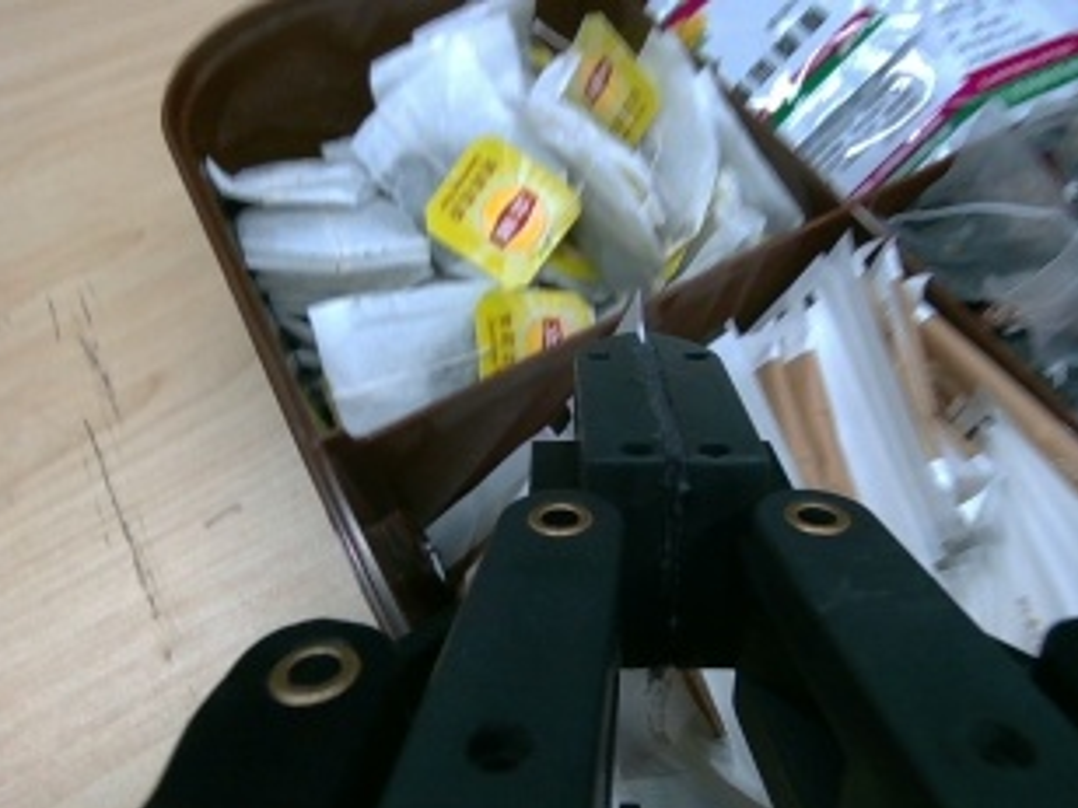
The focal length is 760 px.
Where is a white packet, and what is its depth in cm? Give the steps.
Location: (393, 337)
Edge pixels: (328, 372), (474, 336)
Size in pixels = √((474 - 328)² + (372 - 336)²) = 150 px
Actual size ≈ 3.2 cm
Depth = focal length × actual size / size in pixels = 760 × 3.2 / 150 = 16.2 cm
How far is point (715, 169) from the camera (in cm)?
18.1
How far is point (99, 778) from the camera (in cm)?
16.2
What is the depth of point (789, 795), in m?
0.07
